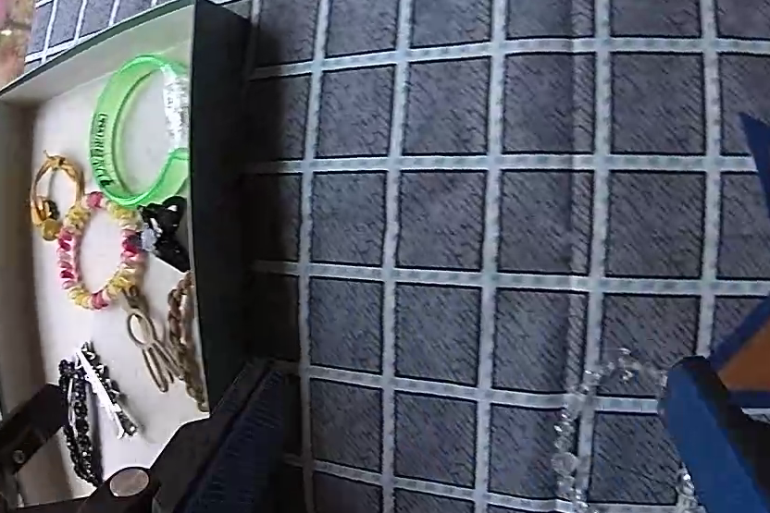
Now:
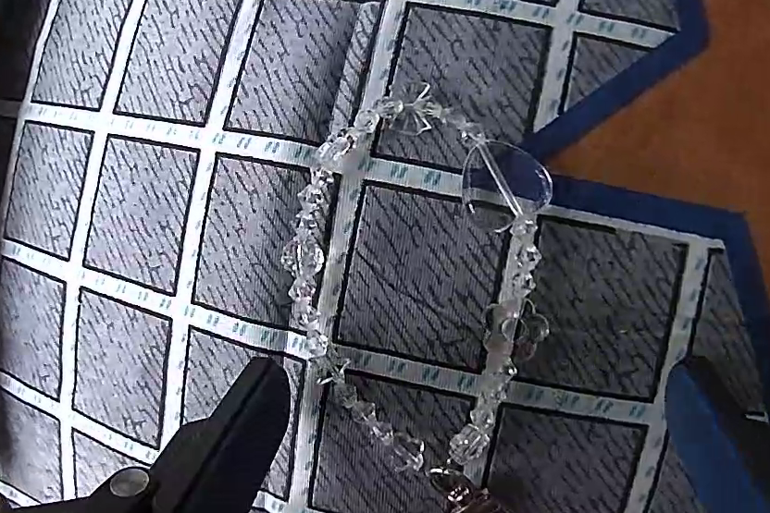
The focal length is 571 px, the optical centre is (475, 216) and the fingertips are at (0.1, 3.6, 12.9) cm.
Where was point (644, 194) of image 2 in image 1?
[766, 391]
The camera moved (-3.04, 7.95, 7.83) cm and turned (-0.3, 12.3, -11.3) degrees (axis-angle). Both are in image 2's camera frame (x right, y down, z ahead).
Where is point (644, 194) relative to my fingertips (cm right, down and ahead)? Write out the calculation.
Match in image 1: (766, 391)
Lens distortion: too large to triangulate
Depth: about 12.5 cm
Right of the camera = (x - centre x) * depth / focal length = (644 - 475) * 12.5 / 571 = 3.7 cm
Down from the camera = (y - centre y) * depth / focal length = (194 - 216) * 12.5 / 571 = -0.5 cm
Offset = (right, down, depth) - fingertips = (3.7, -0.5, 12.5) - (0.1, 3.6, 12.9) = (3.6, -4.1, -0.4) cm
Is that point where the fingertips would close? no
